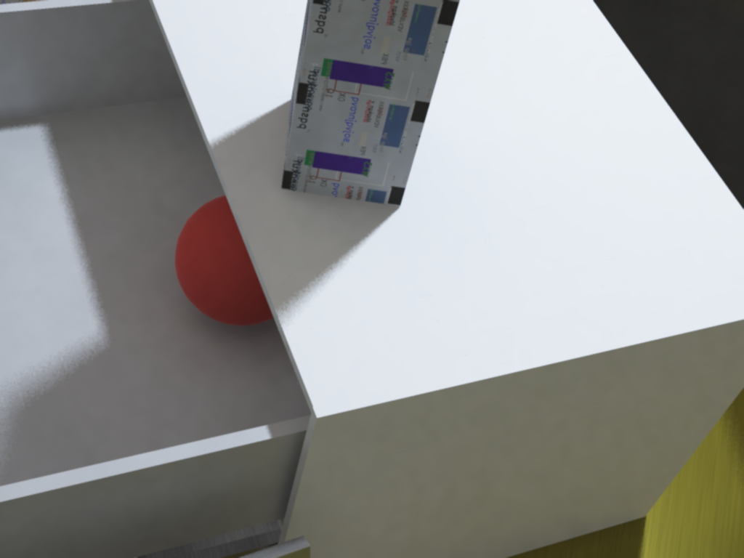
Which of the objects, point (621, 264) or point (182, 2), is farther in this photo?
point (182, 2)

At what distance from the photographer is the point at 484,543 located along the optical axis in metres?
0.776

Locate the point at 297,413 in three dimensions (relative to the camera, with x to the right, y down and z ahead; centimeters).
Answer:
(-4.5, 8.1, 69.9)

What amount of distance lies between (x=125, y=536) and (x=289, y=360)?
16.4cm

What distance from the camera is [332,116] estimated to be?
599 millimetres

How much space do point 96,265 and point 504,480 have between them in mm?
291

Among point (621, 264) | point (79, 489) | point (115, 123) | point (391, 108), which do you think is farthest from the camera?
point (115, 123)

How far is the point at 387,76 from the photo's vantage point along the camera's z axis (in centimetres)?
57.7

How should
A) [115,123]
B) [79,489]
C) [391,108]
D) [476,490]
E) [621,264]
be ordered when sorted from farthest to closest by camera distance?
[115,123] → [476,490] → [621,264] → [391,108] → [79,489]

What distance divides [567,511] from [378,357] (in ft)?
0.878

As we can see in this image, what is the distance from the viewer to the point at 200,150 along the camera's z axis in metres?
0.822

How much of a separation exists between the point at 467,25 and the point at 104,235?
0.276 metres

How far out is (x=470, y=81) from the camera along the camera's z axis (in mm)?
730

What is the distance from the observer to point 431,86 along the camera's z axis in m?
0.581

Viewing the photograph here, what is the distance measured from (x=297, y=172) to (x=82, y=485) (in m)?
0.202

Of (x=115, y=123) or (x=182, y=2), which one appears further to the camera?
(x=115, y=123)

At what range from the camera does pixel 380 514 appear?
2.205ft

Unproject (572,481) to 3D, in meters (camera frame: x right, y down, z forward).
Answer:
(0.129, 0.130, 0.744)

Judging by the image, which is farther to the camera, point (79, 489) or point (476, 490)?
point (476, 490)

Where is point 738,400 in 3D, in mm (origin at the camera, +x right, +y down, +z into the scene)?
(298, 99, 941)

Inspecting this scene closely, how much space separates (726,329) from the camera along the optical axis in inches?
25.41

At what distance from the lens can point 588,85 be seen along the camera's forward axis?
748mm

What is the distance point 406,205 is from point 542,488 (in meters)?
0.213
